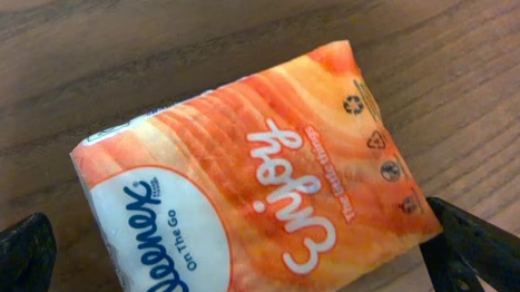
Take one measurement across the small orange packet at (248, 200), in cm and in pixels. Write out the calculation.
Actual span ≈ 7.1 cm
Opposite edges: (111, 255), (393, 144)
Apparent span = √((393 − 111)² + (255 − 144)²) = 303 px
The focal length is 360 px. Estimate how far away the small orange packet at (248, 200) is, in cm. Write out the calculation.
Distance from the camera = focal length × actual span / apparent span = 360 × 7.1 / 303 = 8.4 cm
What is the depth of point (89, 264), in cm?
10.5
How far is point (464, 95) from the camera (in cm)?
12.4
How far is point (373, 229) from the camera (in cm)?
8.4
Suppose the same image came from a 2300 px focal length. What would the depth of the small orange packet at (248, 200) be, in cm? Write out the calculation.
Distance from the camera = focal length × actual span / apparent span = 2300 × 7.1 / 303 = 53.9 cm
